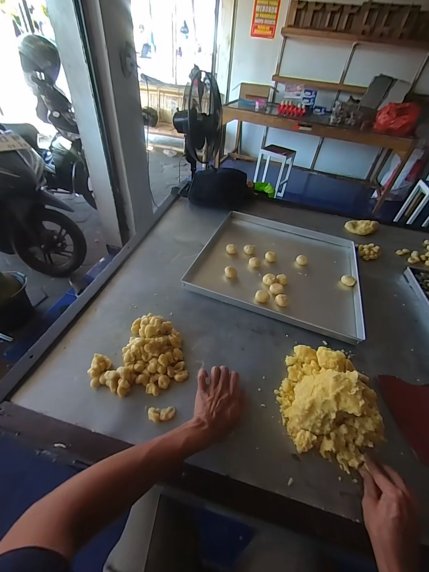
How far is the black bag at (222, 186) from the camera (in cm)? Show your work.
Opposite edges: (188, 191), (248, 191)
Actual size ≈ 26.9 cm
Apparent size = 248 − 188 = 60 px
Focal length ≈ 250 px
Distance from the camera = focal length × actual size / apparent size = 250 × 26.9 / 60 = 112.1 cm
